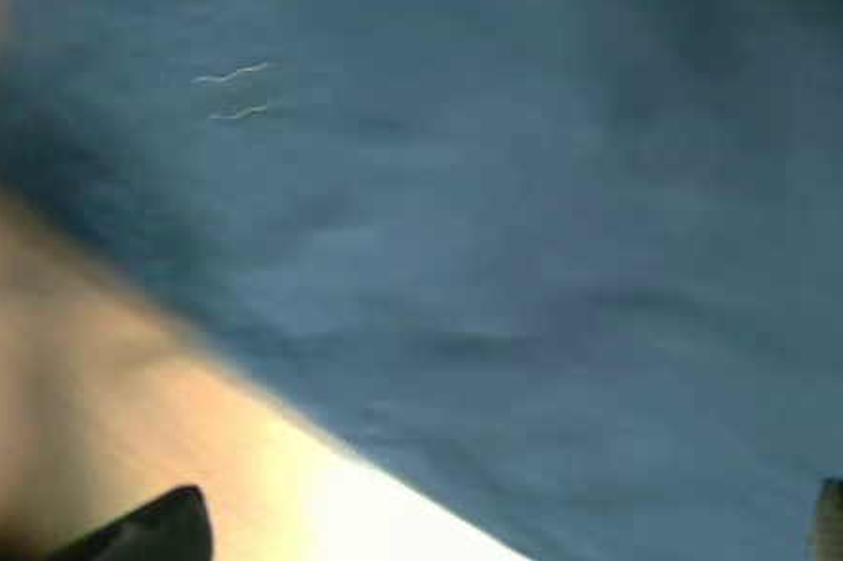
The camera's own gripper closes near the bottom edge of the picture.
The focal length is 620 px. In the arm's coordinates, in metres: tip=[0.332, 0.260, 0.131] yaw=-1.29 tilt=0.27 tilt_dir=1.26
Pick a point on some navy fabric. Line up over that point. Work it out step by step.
Navy fabric: at (645, 231)
Going straight down, the gripper lands at: (595, 296)
Gap right in the picture ≈ 0.017 m
Gap up in the picture ≈ 0.025 m
Picture right, in the arm's axes = (cos(yaw), sin(yaw)) = (cos(-1.29), sin(-1.29)) = (0.277, -0.961)
Picture up, in the arm's axes = (-sin(yaw), cos(yaw)) = (0.961, 0.277)
Move = gap right × picture right + gap up × picture up = 0.017 × (0.277, -0.961) + 0.025 × (0.961, 0.277) = (0.029, -0.009) m
Goal = tip + move = (0.332, 0.260) + (0.029, -0.009) = (0.361, 0.251) m
Length of the move = √(0.029² + (-0.009)²) = 0.030 m
Lined up before the move (within 0.02 m)? 0.030 ≥ 0.02, so no
